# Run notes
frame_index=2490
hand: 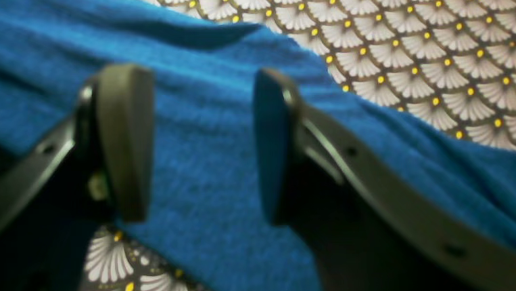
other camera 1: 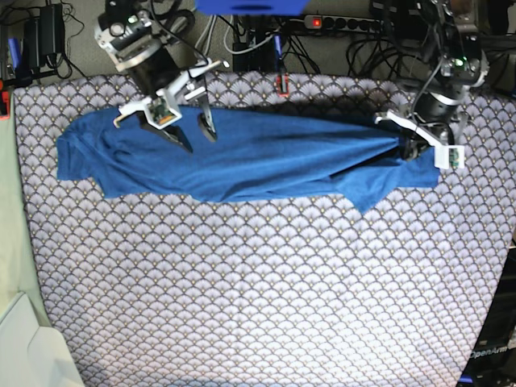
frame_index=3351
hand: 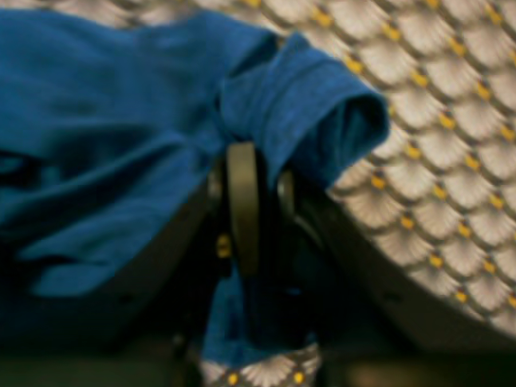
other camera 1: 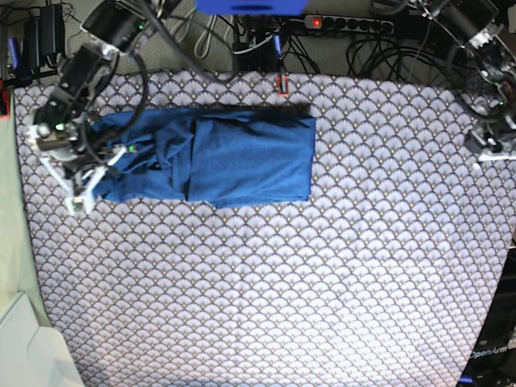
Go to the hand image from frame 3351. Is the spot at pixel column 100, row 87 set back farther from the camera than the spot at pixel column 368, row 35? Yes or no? no
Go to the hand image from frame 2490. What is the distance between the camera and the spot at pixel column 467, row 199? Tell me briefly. Close to 23.6 cm.
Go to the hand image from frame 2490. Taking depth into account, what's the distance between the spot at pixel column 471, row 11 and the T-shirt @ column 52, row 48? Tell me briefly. Approximately 32.6 cm.
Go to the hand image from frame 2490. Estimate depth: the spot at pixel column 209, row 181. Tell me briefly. Somewhere near 21.8 cm.
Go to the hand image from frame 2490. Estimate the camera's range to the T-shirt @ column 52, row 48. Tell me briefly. The depth is 22.7 cm.
